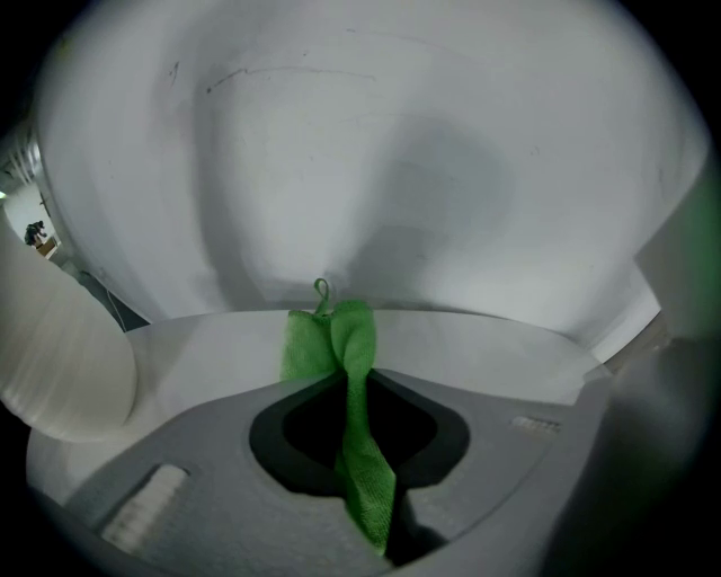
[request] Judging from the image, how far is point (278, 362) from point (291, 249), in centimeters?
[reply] My estimate is 10.4 centimeters.
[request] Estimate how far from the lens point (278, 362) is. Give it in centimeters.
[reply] Close to 10.8 centimeters.
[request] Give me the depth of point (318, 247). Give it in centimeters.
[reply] Roughly 15.4 centimeters.
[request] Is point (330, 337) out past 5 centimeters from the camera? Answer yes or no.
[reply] Yes.
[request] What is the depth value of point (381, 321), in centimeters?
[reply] Approximately 14.8 centimeters.
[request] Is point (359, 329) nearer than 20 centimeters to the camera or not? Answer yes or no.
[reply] Yes.
